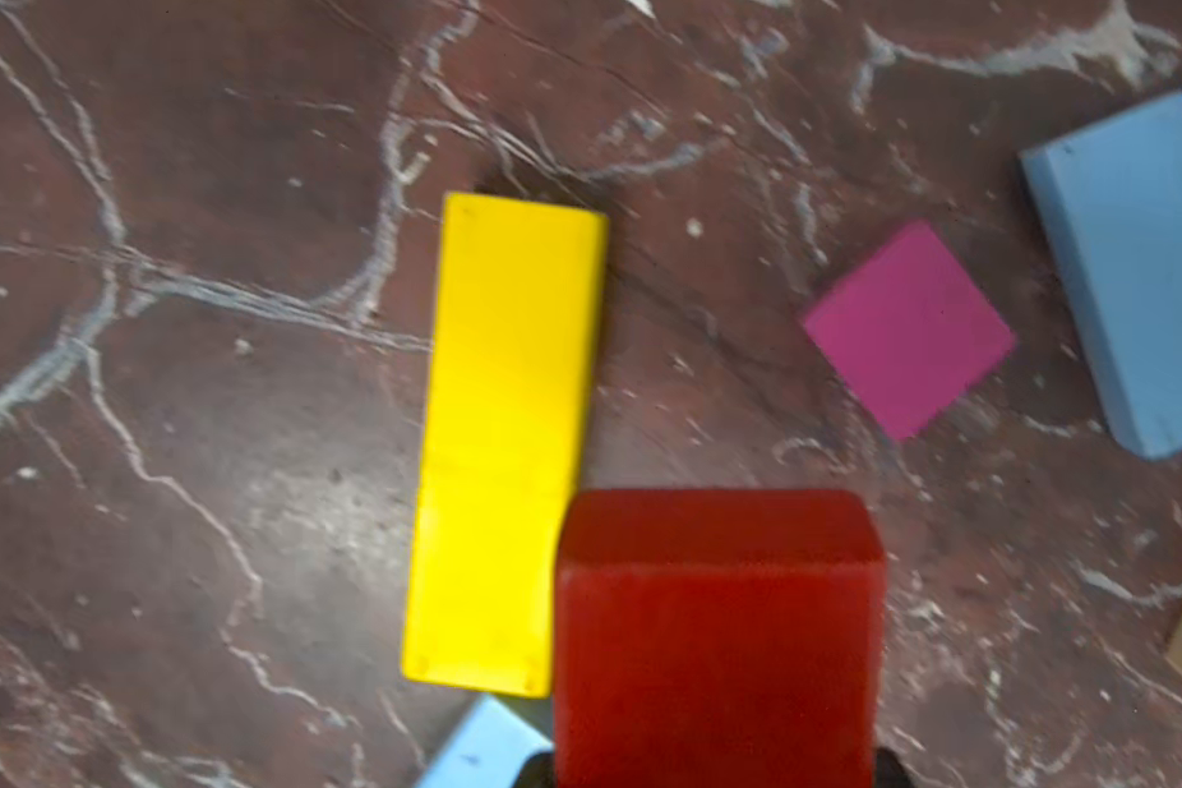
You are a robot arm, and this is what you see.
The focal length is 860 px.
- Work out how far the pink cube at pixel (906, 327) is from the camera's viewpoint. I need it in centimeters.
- 16.5 centimeters
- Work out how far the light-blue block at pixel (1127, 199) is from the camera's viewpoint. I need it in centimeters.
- 16.3 centimeters
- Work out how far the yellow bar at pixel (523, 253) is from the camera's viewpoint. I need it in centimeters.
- 16.4 centimeters
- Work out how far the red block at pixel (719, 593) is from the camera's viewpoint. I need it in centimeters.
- 7.3 centimeters
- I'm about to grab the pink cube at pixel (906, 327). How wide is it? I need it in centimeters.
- 3.0 centimeters
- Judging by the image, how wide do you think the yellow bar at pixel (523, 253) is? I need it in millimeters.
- 30 millimeters
